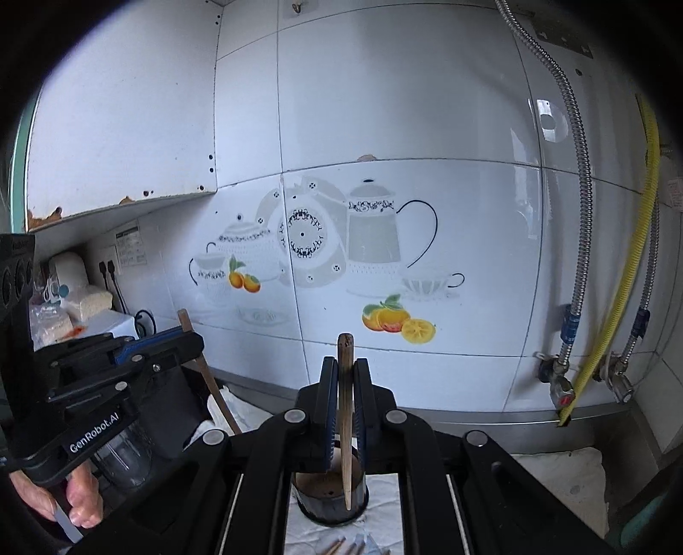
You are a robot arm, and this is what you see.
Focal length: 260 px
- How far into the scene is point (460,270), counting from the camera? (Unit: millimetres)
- Around 289 millimetres
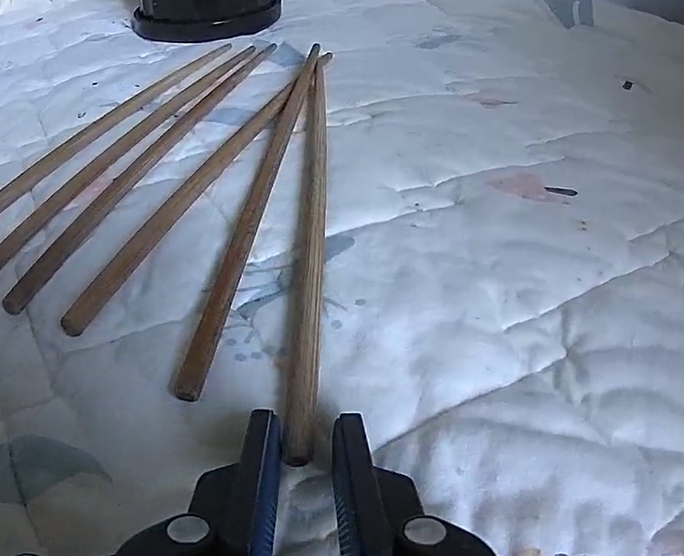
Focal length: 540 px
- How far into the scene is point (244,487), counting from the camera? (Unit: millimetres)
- Around 88 millimetres
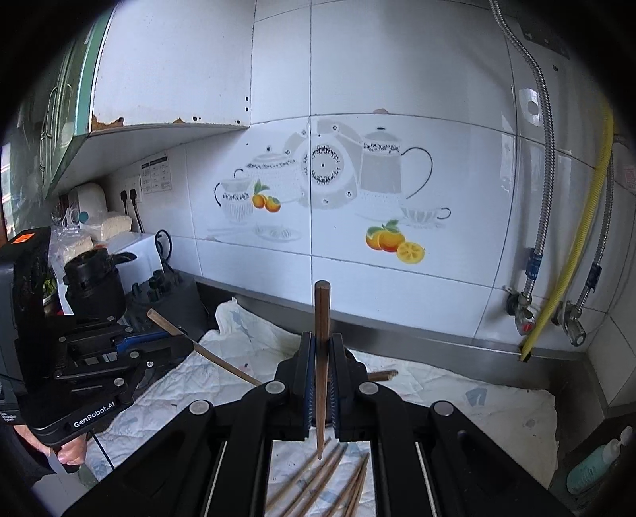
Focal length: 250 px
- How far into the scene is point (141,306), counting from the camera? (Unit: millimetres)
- Around 405 millimetres
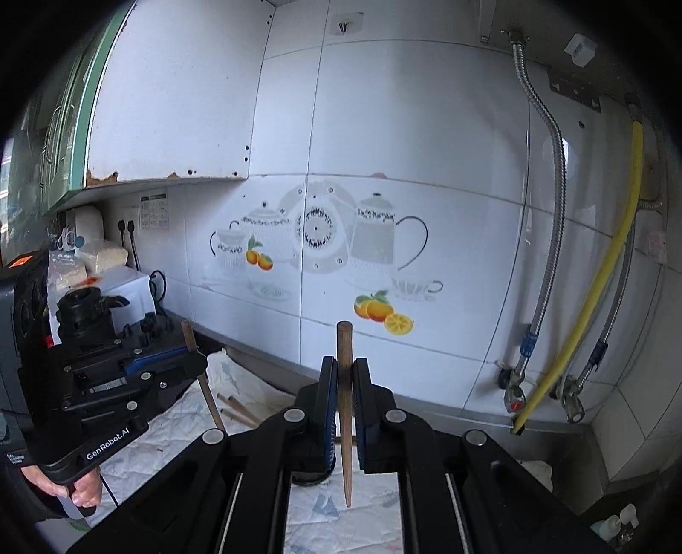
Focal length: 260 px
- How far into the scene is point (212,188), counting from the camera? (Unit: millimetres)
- Around 454 millimetres
